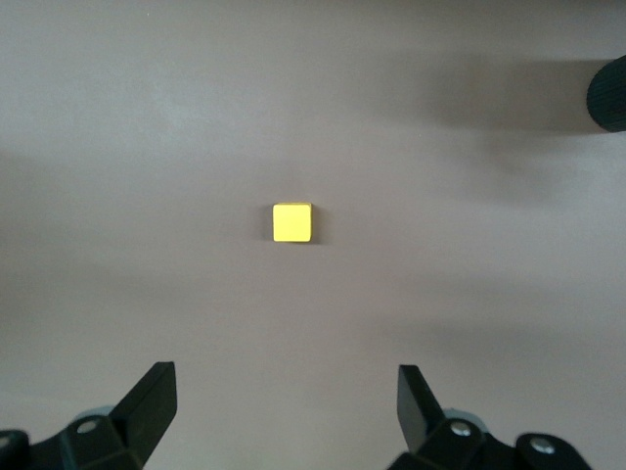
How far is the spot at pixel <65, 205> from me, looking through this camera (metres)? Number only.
0.572
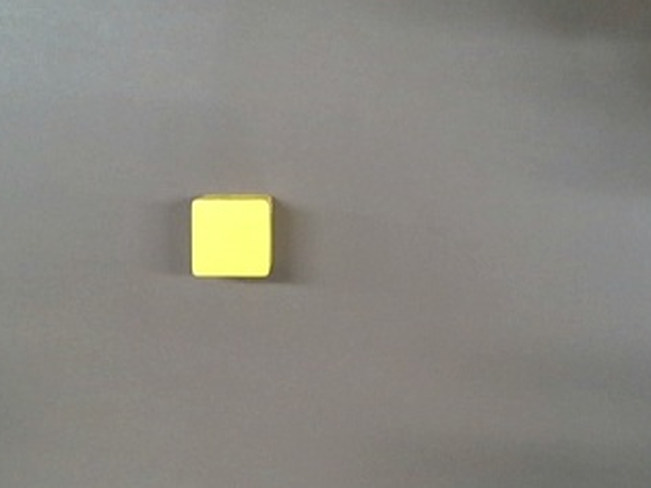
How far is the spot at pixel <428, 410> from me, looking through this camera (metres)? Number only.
0.570
